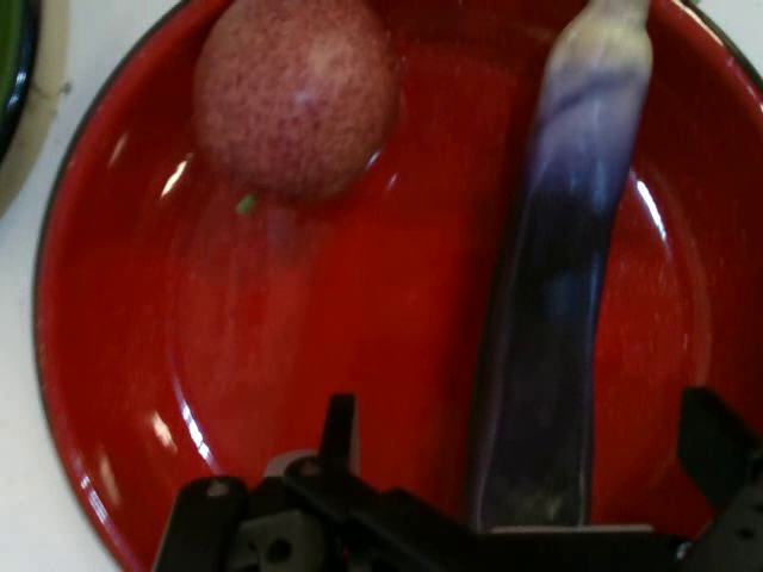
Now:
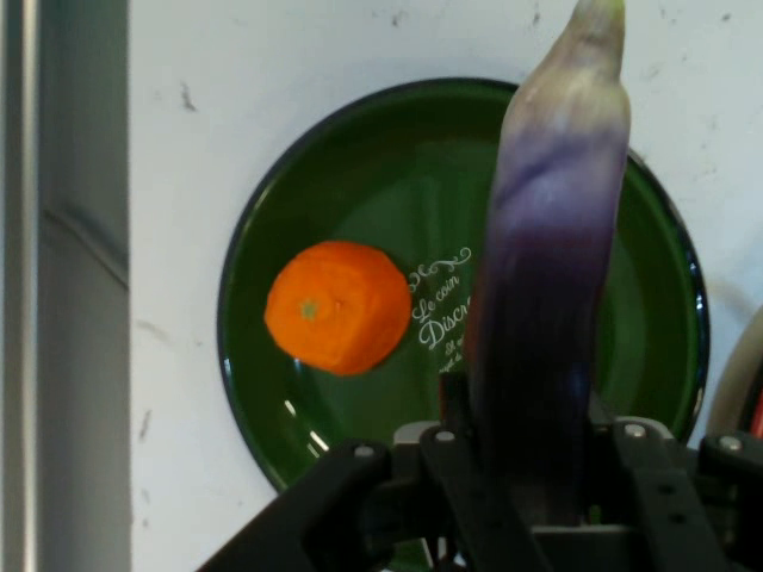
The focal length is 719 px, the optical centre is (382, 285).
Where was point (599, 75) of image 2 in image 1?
moved
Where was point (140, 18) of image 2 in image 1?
out of view
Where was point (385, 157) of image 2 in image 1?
out of view
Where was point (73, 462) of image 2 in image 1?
out of view
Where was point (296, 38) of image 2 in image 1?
out of view
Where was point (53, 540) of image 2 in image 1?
out of view
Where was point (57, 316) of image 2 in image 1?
out of view
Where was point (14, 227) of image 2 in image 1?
out of view
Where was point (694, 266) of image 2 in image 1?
out of view
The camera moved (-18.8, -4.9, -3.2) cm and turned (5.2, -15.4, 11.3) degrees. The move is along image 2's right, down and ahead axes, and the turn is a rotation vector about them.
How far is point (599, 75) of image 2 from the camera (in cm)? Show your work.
Match in image 1: it moved, so can't triangulate
Estimated depth ≈ 13.2 cm
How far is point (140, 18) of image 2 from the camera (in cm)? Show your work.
Match in image 1: out of view, so can't triangulate
Estimated depth ≈ 42.3 cm
